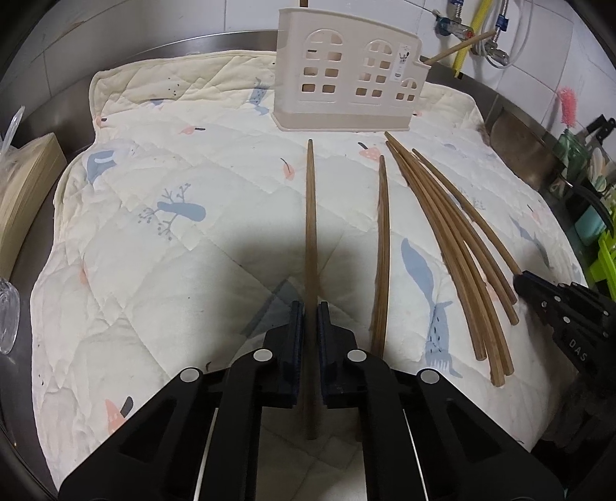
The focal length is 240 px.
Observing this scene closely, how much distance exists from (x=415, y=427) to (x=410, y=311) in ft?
0.286

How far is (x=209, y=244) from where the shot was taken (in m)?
0.145

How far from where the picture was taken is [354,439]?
0.288 feet

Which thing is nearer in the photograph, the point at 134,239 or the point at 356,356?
the point at 356,356

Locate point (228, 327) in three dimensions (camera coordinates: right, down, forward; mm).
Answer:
(-43, 42, 116)

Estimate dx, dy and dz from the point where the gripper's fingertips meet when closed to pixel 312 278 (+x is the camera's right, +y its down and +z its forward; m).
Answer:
(0.002, -0.018, 0.010)

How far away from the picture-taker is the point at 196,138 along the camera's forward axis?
0.216 meters

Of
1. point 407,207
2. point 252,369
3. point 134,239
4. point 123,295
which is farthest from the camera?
point 407,207

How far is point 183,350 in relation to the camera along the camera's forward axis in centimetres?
10.4

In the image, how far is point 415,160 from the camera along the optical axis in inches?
8.93

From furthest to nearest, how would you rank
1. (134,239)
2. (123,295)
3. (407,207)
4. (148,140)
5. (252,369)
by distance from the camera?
(148,140), (407,207), (134,239), (123,295), (252,369)

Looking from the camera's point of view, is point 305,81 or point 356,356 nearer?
point 356,356

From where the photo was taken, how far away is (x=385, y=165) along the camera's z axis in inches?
8.62

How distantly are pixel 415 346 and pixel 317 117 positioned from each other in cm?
23.8

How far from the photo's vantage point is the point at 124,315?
0.107m

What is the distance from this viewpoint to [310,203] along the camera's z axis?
0.174m

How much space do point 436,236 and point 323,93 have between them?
181mm

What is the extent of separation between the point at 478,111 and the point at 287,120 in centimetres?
49.3

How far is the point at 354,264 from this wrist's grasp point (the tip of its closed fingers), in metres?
0.042

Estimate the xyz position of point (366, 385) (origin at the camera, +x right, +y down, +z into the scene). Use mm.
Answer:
(17, 41, 61)

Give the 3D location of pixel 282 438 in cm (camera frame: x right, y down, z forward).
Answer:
(-1.3, 9.0, 8.5)

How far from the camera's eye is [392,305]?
135mm

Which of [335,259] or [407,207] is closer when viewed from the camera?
[335,259]

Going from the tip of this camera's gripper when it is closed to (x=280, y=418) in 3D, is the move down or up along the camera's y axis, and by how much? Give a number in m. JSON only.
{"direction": "down", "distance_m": 0.046}

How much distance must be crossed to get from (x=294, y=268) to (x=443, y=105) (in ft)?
1.530

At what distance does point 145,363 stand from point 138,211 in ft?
0.392

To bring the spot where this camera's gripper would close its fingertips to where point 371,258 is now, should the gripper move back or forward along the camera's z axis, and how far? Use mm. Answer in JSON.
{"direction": "forward", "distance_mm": 23}
